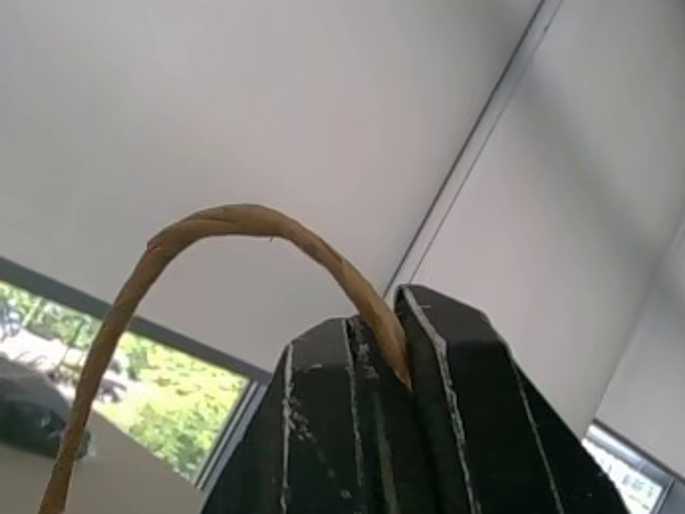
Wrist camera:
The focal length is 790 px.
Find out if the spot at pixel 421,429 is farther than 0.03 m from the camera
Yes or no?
yes
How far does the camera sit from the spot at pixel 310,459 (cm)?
6.4 cm
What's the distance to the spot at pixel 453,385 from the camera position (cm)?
7.0 cm
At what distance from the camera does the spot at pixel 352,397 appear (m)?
0.072 m
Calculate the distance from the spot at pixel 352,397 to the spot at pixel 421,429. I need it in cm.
0.7 cm
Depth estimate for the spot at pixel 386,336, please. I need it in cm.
8.1 cm
